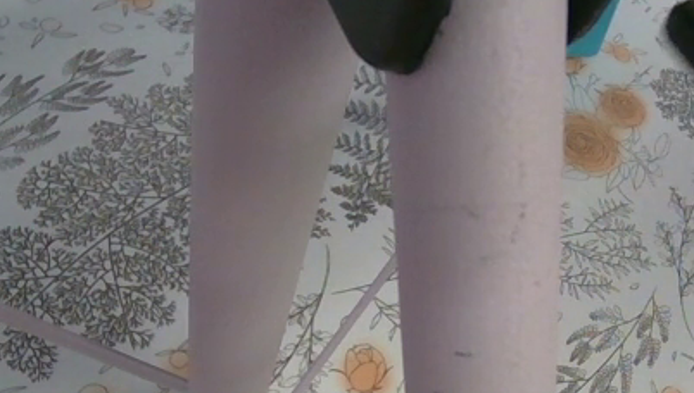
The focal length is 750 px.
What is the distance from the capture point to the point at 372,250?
317mm

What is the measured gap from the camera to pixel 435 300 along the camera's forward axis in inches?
2.44

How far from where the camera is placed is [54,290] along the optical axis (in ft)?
0.94

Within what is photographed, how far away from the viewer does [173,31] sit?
0.36 meters

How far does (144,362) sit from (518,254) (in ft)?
0.77

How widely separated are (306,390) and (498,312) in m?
0.23

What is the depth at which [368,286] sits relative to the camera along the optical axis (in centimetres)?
30.7

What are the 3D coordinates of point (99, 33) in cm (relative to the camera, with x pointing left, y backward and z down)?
(10.6, -35.6, -7.1)

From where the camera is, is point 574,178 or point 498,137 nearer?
point 498,137

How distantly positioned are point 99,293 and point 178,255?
0.03m

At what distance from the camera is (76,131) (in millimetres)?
325

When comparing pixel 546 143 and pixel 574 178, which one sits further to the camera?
pixel 574 178

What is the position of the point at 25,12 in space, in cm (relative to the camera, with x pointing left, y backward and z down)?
(13.6, -35.4, -7.8)

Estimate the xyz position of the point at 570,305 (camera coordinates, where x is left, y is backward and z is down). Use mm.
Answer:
(-99, -318, 48)

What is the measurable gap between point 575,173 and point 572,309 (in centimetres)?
7.8

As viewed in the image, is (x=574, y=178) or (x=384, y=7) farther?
(x=574, y=178)

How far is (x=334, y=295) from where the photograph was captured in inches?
11.89

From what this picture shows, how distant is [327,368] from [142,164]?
4.45 inches

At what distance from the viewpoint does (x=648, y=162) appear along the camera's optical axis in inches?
14.81

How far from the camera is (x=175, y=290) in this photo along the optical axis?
29.3 cm

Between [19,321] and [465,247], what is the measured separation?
0.25 meters
